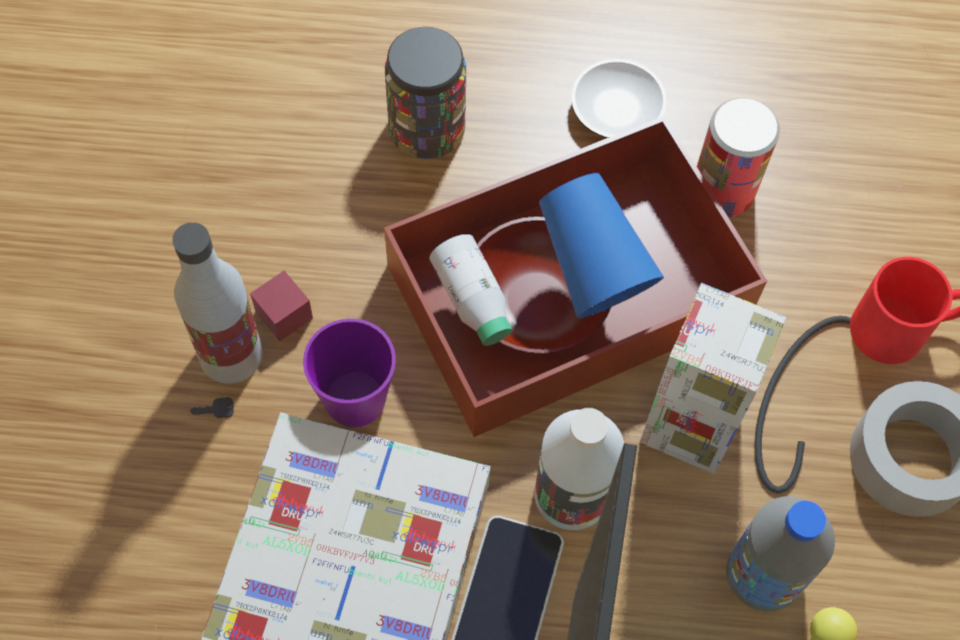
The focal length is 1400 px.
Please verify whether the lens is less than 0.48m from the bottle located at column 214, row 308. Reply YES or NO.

NO

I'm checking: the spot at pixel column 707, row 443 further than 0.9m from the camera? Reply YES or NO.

YES

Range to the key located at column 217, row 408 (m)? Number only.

1.31

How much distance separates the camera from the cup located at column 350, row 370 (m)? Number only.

1.32

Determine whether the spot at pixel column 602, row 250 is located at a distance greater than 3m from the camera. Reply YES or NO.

NO

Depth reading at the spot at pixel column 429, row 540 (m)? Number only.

1.21

